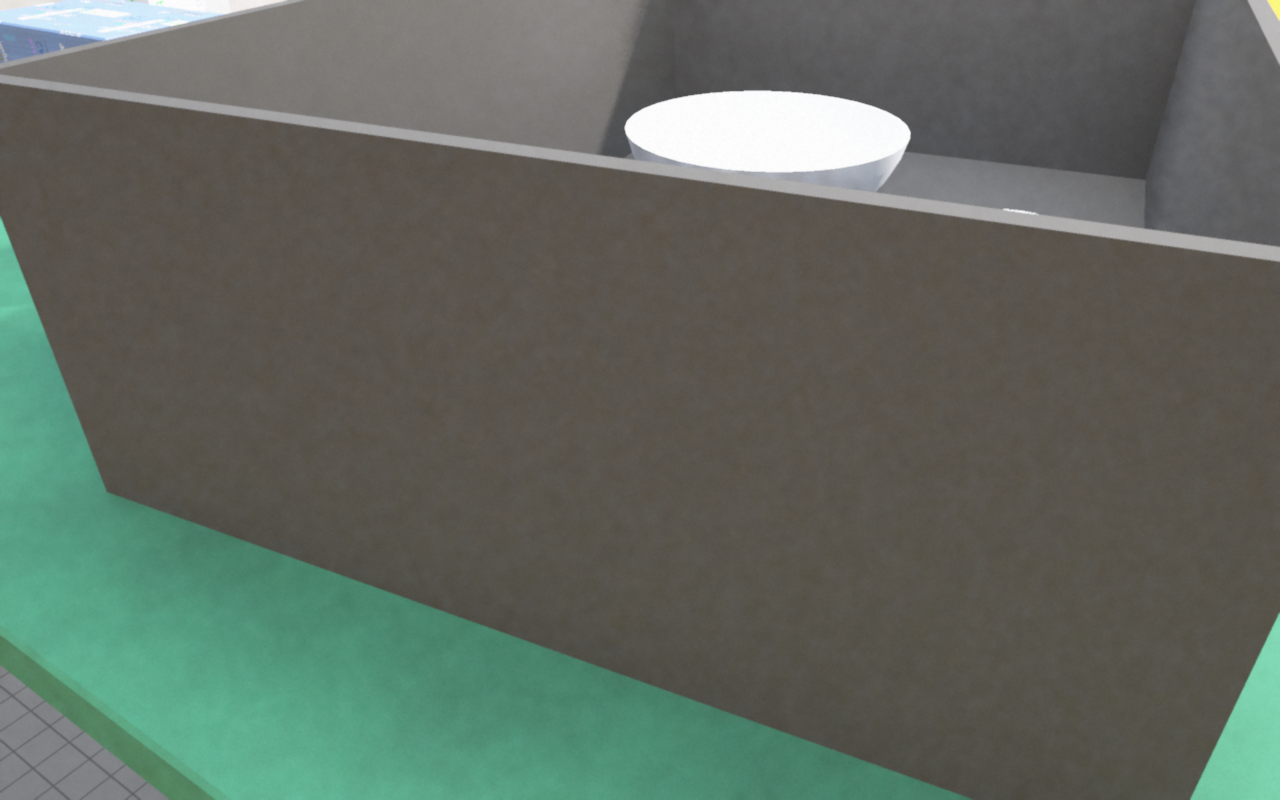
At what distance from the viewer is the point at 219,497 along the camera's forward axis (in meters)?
0.361

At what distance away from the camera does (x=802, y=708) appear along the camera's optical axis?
11.04 inches

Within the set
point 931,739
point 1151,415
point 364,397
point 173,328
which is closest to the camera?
point 1151,415

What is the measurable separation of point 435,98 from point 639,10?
0.272 meters

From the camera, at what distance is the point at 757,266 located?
21.5 cm

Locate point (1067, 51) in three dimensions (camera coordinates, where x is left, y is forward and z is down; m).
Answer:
(-0.313, 0.689, -0.255)

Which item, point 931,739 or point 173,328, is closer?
point 931,739

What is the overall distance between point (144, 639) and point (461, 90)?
351mm

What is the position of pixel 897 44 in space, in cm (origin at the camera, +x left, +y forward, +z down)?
(-20.1, 73.5, -27.8)

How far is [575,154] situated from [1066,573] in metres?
0.153

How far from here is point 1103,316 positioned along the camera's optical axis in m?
0.188

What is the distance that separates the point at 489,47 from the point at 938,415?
1.442ft

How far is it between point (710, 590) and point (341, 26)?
1.103 ft

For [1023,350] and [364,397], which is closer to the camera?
[1023,350]

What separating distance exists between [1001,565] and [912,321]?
2.62 inches

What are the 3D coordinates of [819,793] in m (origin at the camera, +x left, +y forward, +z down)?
(-0.052, 0.271, 0.113)

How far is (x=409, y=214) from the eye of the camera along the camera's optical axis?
252 mm

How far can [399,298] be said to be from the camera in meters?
0.268

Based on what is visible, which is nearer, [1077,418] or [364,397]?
[1077,418]

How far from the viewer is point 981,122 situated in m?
0.737

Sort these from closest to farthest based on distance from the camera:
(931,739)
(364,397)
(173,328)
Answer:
(931,739) → (364,397) → (173,328)

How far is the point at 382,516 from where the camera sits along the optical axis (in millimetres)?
322

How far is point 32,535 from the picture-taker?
1.221ft
